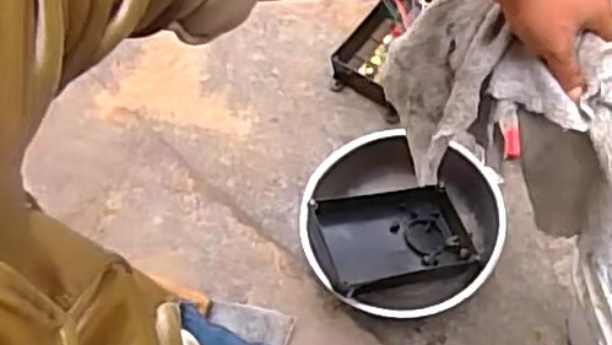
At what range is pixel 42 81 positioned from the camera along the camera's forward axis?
0.843 ft

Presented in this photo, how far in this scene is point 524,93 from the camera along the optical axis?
0.525 m

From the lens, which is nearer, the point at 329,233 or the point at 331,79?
the point at 329,233

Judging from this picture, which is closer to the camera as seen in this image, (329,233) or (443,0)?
(443,0)

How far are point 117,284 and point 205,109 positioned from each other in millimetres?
528

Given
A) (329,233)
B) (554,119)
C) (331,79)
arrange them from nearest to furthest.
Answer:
1. (554,119)
2. (329,233)
3. (331,79)

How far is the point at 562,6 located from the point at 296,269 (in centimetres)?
43.6

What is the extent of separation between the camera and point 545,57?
1.661ft

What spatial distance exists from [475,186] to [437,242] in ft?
0.230

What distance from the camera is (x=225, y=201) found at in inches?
34.36

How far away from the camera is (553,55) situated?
1.636ft

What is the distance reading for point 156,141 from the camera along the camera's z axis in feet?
3.032

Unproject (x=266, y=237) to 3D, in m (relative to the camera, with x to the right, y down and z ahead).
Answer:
(-0.040, 0.070, 0.844)

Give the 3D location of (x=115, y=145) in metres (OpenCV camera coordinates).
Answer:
(-0.211, -0.029, 0.924)

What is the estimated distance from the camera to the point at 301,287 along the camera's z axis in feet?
2.665

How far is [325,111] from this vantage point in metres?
0.905

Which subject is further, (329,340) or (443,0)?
(329,340)

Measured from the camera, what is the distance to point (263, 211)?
86.2cm

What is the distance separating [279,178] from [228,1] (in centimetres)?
50.8

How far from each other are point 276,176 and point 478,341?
28.4cm

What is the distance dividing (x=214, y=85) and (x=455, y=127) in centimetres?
47.4

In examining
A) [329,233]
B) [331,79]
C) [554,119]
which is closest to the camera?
[554,119]

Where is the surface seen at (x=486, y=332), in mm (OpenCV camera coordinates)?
(182, 161, 767)
